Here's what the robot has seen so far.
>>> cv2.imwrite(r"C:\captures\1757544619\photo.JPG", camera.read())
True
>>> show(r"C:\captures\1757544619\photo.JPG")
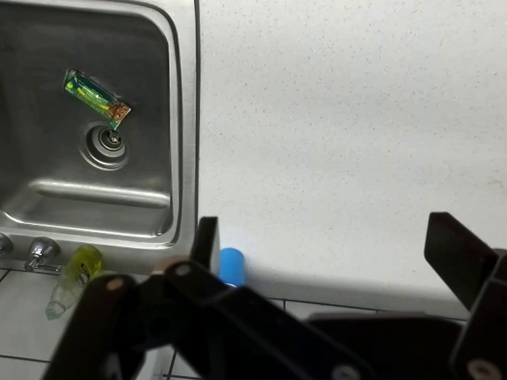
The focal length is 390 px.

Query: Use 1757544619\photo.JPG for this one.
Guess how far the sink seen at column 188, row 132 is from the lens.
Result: around 0.655 m
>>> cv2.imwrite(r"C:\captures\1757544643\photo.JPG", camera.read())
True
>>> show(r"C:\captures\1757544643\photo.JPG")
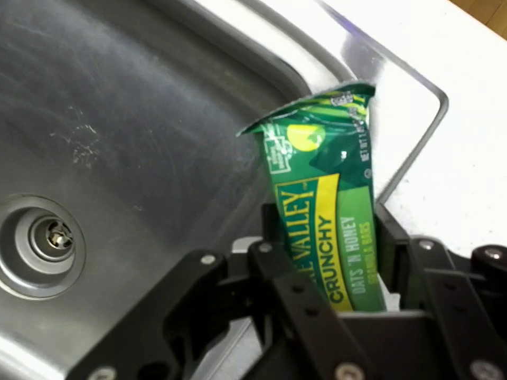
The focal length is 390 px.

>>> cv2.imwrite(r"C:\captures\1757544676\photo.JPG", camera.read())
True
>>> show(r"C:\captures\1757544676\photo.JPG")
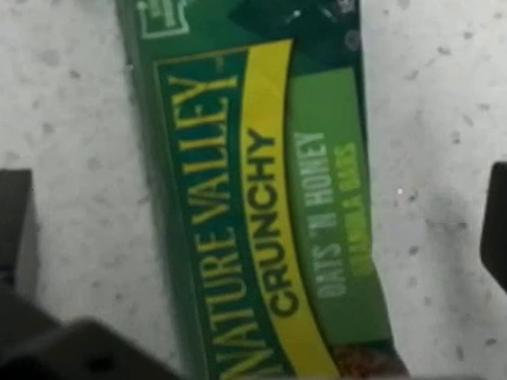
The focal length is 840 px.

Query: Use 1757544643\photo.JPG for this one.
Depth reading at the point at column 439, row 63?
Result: around 0.229 m
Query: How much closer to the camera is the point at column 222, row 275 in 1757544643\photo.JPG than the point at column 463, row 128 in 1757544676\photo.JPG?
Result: 0.069 m
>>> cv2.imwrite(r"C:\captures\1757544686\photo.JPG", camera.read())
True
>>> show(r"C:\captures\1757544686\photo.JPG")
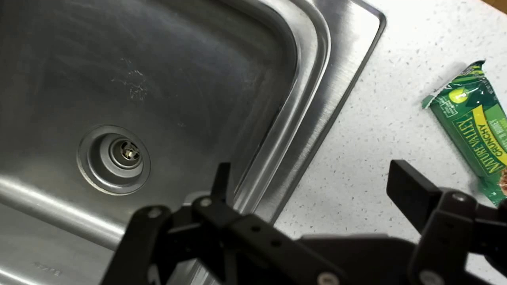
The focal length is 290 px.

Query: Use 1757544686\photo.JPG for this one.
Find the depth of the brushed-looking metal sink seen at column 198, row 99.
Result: around 0.407 m
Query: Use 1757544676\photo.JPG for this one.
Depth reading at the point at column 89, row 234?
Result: around 0.174 m
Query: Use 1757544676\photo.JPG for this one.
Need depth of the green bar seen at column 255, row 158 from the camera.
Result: around 0.157 m
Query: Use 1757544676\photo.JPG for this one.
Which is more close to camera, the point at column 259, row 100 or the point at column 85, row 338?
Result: the point at column 85, row 338
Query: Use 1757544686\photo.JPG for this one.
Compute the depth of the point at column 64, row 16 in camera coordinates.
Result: around 0.382 m
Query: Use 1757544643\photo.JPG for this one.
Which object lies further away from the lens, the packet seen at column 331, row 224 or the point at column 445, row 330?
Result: the packet seen at column 331, row 224
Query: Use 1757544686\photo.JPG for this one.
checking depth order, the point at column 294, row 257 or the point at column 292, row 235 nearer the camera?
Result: the point at column 294, row 257
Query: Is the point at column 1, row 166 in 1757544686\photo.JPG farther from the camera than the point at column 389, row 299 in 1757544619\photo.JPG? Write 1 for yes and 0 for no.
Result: 0
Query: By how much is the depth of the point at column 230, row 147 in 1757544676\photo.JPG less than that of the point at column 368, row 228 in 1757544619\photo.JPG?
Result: 0.578 m
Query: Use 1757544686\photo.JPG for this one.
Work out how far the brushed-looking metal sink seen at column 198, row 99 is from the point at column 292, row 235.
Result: around 0.221 m
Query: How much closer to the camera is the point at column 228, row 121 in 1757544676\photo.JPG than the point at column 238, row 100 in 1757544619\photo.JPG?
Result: 0.471 m
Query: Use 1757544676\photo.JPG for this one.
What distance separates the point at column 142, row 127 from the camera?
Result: around 0.169 m
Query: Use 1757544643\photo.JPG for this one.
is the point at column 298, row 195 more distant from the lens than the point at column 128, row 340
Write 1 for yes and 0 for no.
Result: 1
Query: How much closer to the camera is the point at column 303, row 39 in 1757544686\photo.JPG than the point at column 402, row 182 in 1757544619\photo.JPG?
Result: 0.422 m
